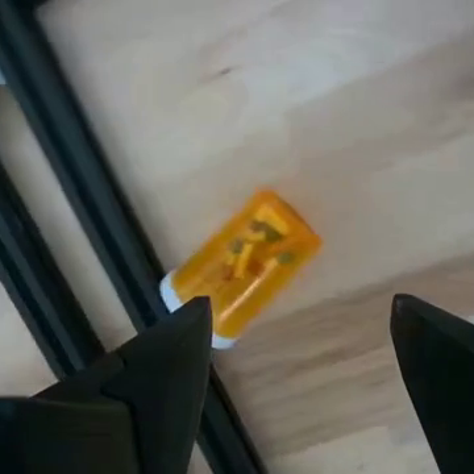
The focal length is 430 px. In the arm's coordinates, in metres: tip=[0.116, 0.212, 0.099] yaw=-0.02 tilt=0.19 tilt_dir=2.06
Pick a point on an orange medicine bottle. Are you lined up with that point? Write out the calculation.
Orange medicine bottle: at (253, 256)
Spot straight below the gripper: (303, 243)
Gap right in the image ≈ -0.024 m
Gap up in the image ≈ -0.005 m
Image right, in the arm's axes = (cos(yaw), sin(yaw)) = (cos(-0.02), sin(-0.02)) = (1.000, -0.020)
Image up, in the arm's axes = (-sin(yaw), cos(yaw)) = (0.020, 1.000)
Move = gap right × image right + gap up × image up = -0.024 × (1.000, -0.020) + (-0.005) × (0.020, 1.000) = (-0.024, -0.005) m
Target = tip + move = (0.116, 0.212) + (-0.024, -0.005) = (0.092, 0.207) m
Distance to move = √((-0.024)² + (-0.005)²) = 0.025 m
Lined up (within 0.02 m)? 0.025 ≥ 0.02, so no
